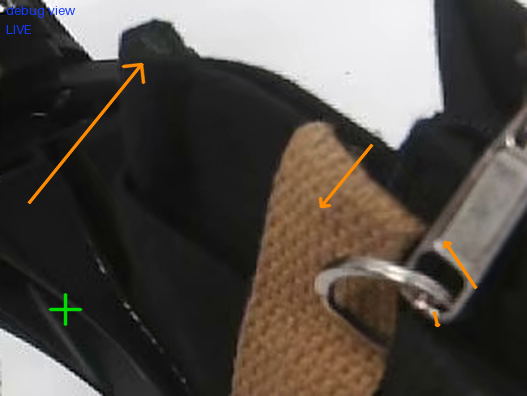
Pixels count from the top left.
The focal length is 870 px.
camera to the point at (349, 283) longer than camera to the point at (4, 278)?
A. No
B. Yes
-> A.
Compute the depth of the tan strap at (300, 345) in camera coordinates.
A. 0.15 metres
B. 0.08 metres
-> A.
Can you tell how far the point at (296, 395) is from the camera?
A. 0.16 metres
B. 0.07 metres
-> A.
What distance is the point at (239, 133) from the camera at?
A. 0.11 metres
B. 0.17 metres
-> B.
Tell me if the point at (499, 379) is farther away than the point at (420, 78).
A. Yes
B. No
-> B.
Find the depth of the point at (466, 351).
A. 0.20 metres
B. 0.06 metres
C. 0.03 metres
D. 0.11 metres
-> D.
